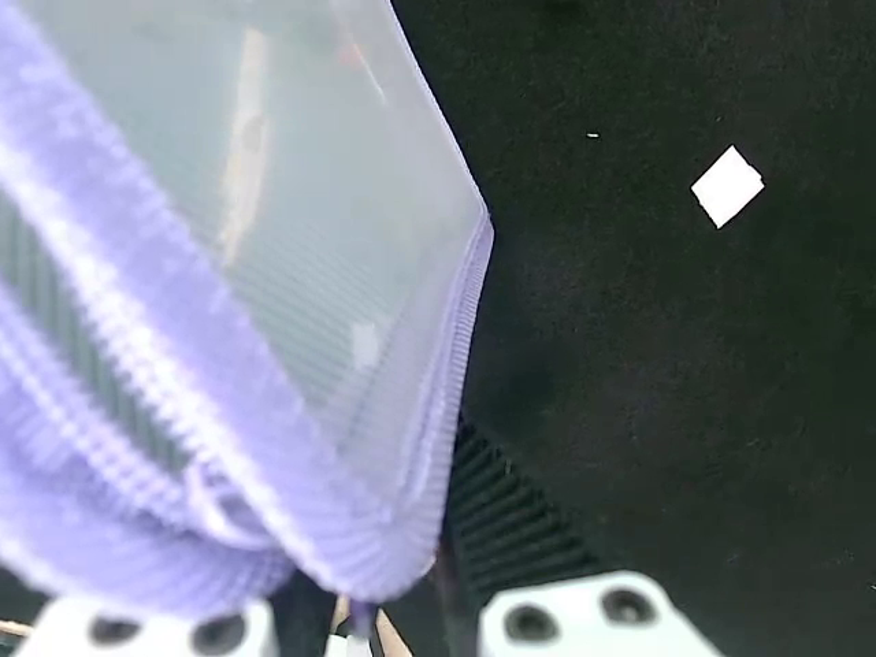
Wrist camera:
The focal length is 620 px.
[request] Wider than 1.3 centimetres? I mean the small white scrap. Return a boolean.
[reply] True
